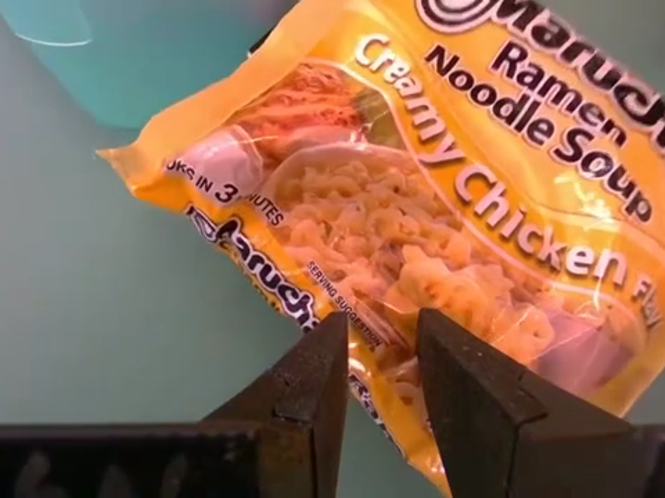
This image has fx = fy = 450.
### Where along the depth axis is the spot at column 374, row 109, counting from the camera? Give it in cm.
11.1

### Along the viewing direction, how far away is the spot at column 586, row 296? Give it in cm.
10.3

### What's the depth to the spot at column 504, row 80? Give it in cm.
10.6

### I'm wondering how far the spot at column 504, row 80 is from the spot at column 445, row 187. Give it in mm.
29

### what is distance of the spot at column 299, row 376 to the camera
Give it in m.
0.072

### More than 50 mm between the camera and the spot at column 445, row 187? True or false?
True

